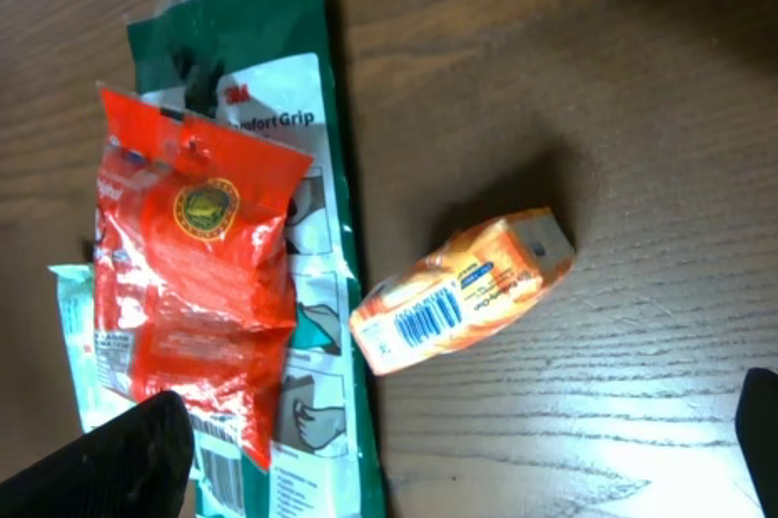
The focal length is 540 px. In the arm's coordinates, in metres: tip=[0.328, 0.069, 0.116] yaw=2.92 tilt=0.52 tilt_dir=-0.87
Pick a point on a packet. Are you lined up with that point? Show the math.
Packet: at (479, 281)
Spot straight below the gripper: (588, 283)
Error right in the picture ≈ -0.024 m
Error up in the picture ≈ 0.010 m
Picture right, in the arm's axes = (cos(yaw), sin(yaw)) = (cos(2.92), sin(2.92)) = (-0.976, 0.220)
Picture up, in the arm's axes = (-sin(yaw), cos(yaw)) = (-0.220, -0.976)
Move = error right × picture right + error up × picture up = -0.024 × (-0.976, 0.220) + 0.010 × (-0.220, -0.976) = (0.021, -0.015) m
New position = tip + move = (0.328, 0.069) + (0.021, -0.015) = (0.349, 0.054) m
Distance to move = √(0.021² + (-0.015)²) = 0.026 m
Lined up (within 0.02 m)? 0.026 ≥ 0.02, so no
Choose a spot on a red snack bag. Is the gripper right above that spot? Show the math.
Red snack bag: at (197, 181)
Spot straight below the gripper: (588, 283)
Error right in the picture ≈ -0.151 m
Error up in the picture ≈ 0.039 m
Picture right, in the arm's axes = (cos(yaw), sin(yaw)) = (cos(2.92), sin(2.92)) = (-0.976, 0.220)
Picture up, in the arm's axes = (-sin(yaw), cos(yaw)) = (-0.220, -0.976)
Move = error right × picture right + error up × picture up = -0.151 × (-0.976, 0.220) + 0.039 × (-0.220, -0.976) = (0.139, -0.071) m
New position = tip + move = (0.328, 0.069) + (0.139, -0.071) = (0.467, -0.002) m
Distance to move = √(0.139² + (-0.071)²) = 0.156 m
Lined up (within 0.02 m)? 0.156 ≥ 0.02, so no
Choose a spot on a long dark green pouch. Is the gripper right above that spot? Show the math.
Long dark green pouch: at (231, 49)
Spot straight below the gripper: (588, 283)
Error right in the picture ≈ -0.167 m
Error up in the picture ≈ 0.099 m
Picture right, in the arm's axes = (cos(yaw), sin(yaw)) = (cos(2.92), sin(2.92)) = (-0.976, 0.220)
Picture up, in the arm's axes = (-sin(yaw), cos(yaw)) = (-0.220, -0.976)
Move = error right × picture right + error up × picture up = -0.167 × (-0.976, 0.220) + 0.099 × (-0.220, -0.976) = (0.141, -0.133) m
New position = tip + move = (0.328, 0.069) + (0.141, -0.133) = (0.469, -0.064) m
Distance to move = √(0.141² + (-0.133)²) = 0.194 m
Lined up (within 0.02 m)? 0.194 ≥ 0.02, so no
